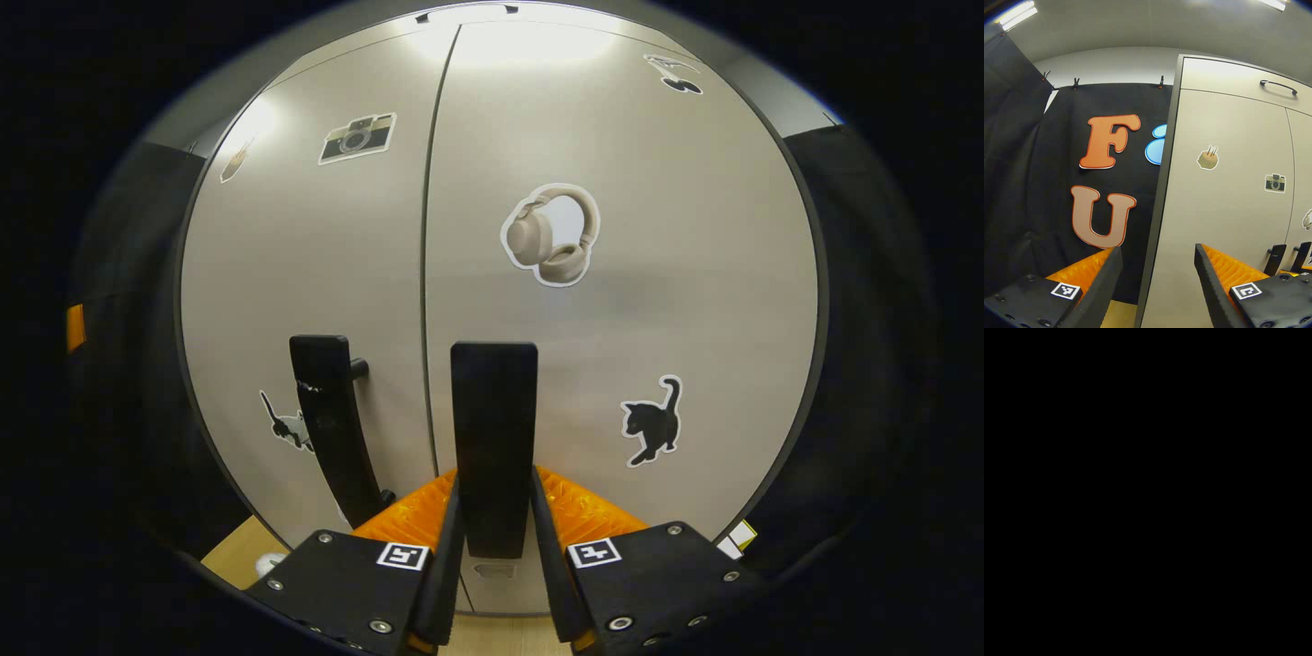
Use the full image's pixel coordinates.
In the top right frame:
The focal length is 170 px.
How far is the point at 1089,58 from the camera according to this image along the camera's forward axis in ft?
5.04

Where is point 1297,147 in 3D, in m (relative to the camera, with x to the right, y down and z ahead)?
(0.335, -0.048, 0.264)

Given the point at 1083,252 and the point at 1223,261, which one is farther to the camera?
the point at 1083,252

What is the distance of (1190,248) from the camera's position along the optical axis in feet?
0.83

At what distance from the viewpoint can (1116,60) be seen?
1.49 m

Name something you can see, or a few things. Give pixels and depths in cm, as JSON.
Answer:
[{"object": "black bar handle", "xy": [1278, 86], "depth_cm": 31.8}]

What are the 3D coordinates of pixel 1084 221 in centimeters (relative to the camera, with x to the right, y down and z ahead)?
(-29.2, 29.3, 68.6)

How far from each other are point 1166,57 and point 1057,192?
179.8 centimetres

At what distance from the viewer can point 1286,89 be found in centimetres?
31.2

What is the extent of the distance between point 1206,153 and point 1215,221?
14.2 cm

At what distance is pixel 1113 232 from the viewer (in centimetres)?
66.3

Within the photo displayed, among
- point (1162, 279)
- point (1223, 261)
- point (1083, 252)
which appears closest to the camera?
point (1223, 261)

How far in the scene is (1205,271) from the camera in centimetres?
8.9

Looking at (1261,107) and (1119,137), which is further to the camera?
(1119,137)

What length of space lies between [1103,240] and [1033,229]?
357mm

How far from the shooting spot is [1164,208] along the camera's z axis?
0.927 feet

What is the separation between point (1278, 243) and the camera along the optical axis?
219 millimetres

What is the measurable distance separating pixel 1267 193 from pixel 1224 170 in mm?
105
